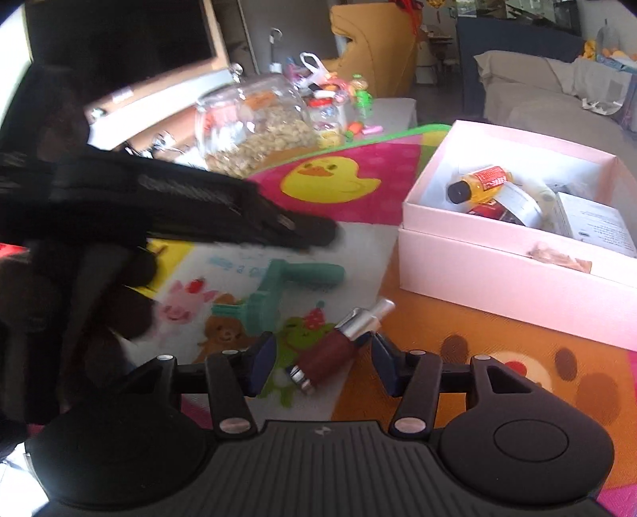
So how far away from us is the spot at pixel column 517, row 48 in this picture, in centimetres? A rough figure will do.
121 centimetres.
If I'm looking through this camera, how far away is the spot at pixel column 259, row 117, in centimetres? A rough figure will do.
56 centimetres.
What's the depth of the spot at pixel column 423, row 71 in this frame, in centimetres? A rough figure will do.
293 centimetres.
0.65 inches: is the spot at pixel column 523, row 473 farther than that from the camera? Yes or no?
Yes.
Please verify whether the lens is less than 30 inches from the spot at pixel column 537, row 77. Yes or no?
No.
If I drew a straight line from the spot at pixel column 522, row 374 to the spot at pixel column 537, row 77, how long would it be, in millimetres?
1972 millimetres.
